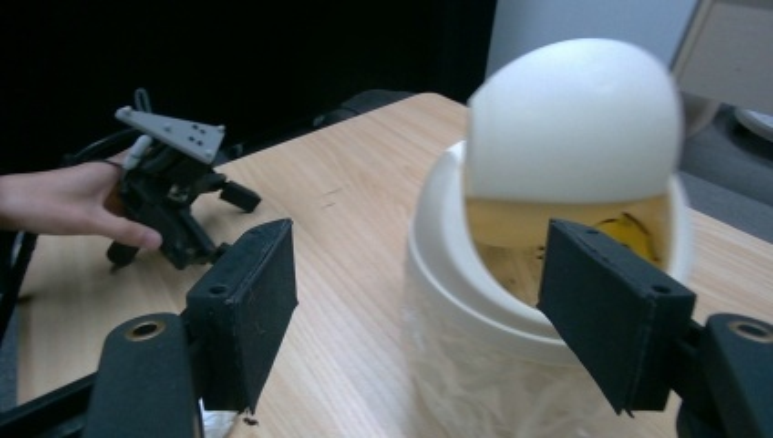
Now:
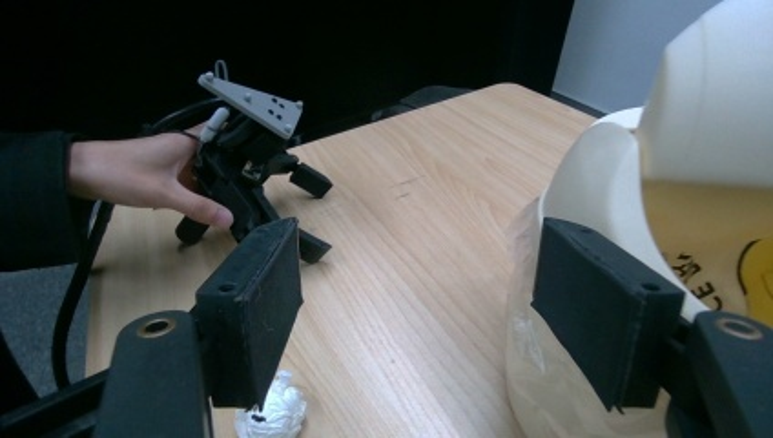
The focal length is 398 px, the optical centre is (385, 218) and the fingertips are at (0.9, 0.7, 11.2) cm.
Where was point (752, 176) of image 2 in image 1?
[531, 194]
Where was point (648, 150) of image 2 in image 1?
[469, 176]
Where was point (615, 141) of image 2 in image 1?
[450, 168]
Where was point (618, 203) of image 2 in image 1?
[448, 217]
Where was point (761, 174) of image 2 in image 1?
[536, 192]
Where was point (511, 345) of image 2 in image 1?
[404, 333]
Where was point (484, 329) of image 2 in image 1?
[396, 321]
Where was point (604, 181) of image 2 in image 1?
[440, 200]
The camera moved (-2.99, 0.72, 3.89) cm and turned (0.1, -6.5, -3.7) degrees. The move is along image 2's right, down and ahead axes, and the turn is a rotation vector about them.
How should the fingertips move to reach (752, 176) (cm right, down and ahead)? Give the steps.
In image 1: (531, 194)
Lens distortion: small
Without the rotation = (531, 194) rotated by (-0.1, 6.5, 3.7) degrees = (586, 205)
Disparity in x = 586 − 752 = -166 px
Pixels from centre = 586 − 385 = 201 px
Depth = (focal length × move right − pixels from centre × move ahead) ÷ disparity = (398 × (-2.99) − 201 × 3.89) ÷ (-166) = (-1190.02 − 781.89) ÷ (-166) = -1971.91 ÷ (-166) = 11.9 cm
Right of the camera = (x − centre x) × depth ÷ focal length = (752 − 385) × 11.9 ÷ 398 = 11.0 cm
Down from the camera = (y − centre y) × depth ÷ focal length = (176 − 218) × 11.9 ÷ 398 = -1.3 cm
From the fingertips = (right, down, depth) − fingertips = (11.0, -1.3, 11.9) − (0.9, 0.7, 11.2) = (10.1, -2.0, 0.7) cm
Between the fingers? no
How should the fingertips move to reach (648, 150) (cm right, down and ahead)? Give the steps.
In image 1: (469, 176)
Lens distortion: small
Without the rotation = (469, 176) rotated by (-0.1, 6.5, 3.7) degrees = (520, 183)
Disparity in x = 520 − 648 = -128 px
Pixels from centre = 520 − 385 = 135 px
Depth = (focal length × move right − pixels from centre × move ahead) ÷ disparity = (398 × (-2.99) − 135 × 3.89) ÷ (-128) = (-1190.02 − 525.15) ÷ (-128) = -1715.17 ÷ (-128) = 13.4 cm
Right of the camera = (x − centre x) × depth ÷ focal length = (648 − 385) × 13.4 ÷ 398 = 8.9 cm
Down from the camera = (y − centre y) × depth ÷ focal length = (150 − 218) × 13.4 ÷ 398 = -2.3 cm
From the fingertips = (right, down, depth) − fingertips = (8.9, -2.3, 13.4) − (0.9, 0.7, 11.2) = (8.0, -3.0, 2.2) cm
Between the fingers? no
